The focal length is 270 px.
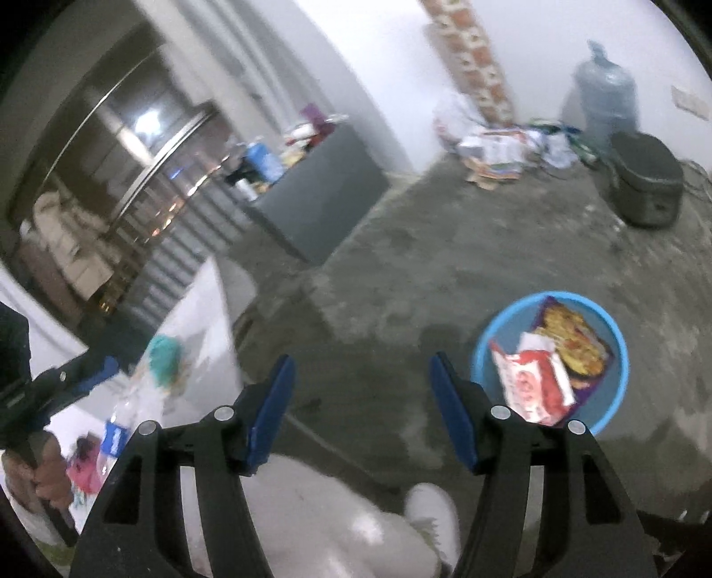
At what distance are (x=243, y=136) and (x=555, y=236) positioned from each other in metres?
1.323

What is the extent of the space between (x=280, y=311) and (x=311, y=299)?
0.561ft

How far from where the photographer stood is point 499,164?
86.2 cm

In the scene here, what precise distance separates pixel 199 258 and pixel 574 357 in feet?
8.407

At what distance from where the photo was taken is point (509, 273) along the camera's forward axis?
0.676 m

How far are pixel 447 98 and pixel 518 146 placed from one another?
43.4cm

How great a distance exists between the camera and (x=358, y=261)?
3.467 feet

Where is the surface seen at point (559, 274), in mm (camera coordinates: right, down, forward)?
(527, -45, 585)

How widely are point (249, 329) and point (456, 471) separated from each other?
104.1 cm

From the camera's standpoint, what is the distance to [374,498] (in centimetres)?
50.6

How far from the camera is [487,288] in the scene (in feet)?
2.270

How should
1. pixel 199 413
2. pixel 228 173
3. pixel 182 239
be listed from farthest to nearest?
1. pixel 182 239
2. pixel 228 173
3. pixel 199 413

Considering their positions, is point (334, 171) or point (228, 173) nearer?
point (334, 171)

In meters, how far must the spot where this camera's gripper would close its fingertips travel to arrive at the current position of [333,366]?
0.718

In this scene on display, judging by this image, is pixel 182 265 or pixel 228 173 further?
pixel 182 265

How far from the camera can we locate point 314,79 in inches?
39.48

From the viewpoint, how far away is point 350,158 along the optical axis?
3.576 ft

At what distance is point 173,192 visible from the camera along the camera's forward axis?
178.0 centimetres

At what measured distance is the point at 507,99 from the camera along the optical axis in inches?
35.93

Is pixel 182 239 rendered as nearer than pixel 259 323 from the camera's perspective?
No

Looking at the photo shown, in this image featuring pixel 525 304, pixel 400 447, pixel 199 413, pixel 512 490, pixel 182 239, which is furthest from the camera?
pixel 182 239

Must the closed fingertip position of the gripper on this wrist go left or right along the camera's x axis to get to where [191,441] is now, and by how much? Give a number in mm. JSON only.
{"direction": "left", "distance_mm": 50}

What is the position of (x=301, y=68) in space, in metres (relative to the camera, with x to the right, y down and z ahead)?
(-0.287, -1.080, 0.974)

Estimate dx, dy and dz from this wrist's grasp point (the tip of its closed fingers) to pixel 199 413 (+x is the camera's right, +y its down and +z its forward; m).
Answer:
(-0.191, 0.107, 0.129)

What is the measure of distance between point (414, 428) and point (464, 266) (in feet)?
1.586

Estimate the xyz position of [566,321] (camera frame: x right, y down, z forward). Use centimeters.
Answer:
(34.6, 5.1, 36.3)

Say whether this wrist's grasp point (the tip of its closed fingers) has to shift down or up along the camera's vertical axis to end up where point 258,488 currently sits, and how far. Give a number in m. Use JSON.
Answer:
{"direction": "down", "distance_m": 0.117}
